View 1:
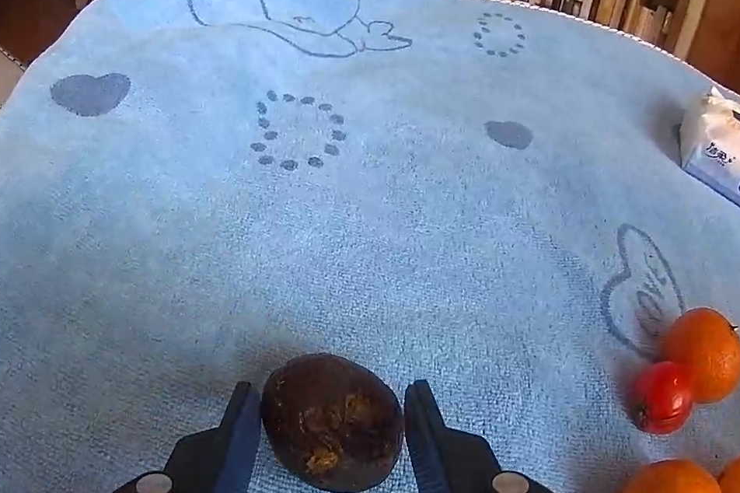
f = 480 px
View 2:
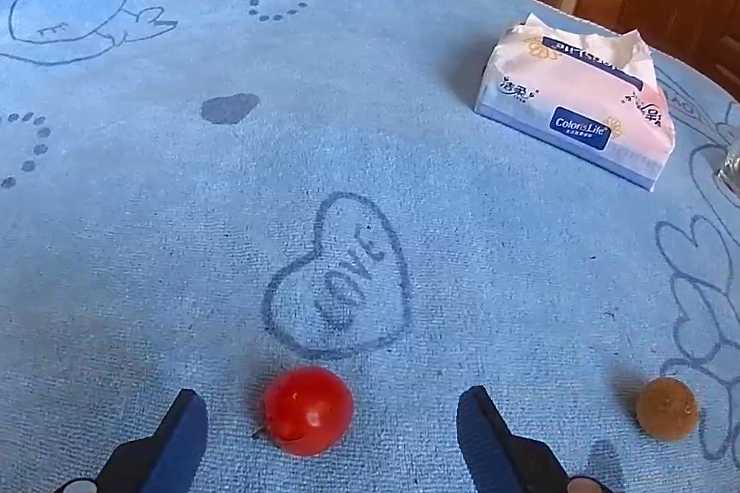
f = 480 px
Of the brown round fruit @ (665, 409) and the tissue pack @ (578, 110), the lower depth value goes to the brown round fruit.
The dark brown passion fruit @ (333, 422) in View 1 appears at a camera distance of 11 centimetres.
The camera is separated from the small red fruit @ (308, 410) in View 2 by 13 centimetres.
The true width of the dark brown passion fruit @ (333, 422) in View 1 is 4 centimetres.
